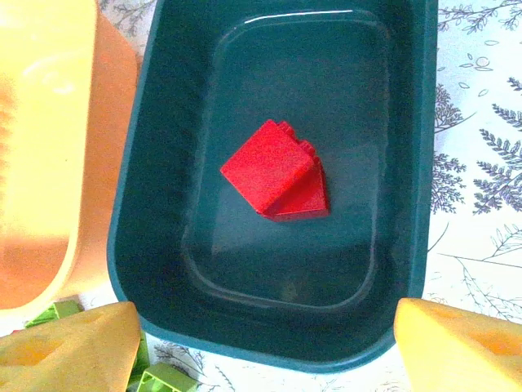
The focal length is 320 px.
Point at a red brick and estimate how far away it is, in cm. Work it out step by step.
Location: (273, 167)
Edges: (254, 210), (315, 149)
Size in pixels = √((315 − 254)² + (210 − 149)²) = 86 px
Real size ≈ 4.5 cm
Depth = focal length × real size ÷ size in pixels = 320 × 4.5 ÷ 86 = 16.7 cm
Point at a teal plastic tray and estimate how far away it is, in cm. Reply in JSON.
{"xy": [155, 163], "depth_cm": 20.6}
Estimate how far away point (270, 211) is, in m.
0.178
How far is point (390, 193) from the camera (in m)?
0.197
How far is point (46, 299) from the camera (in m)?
0.185
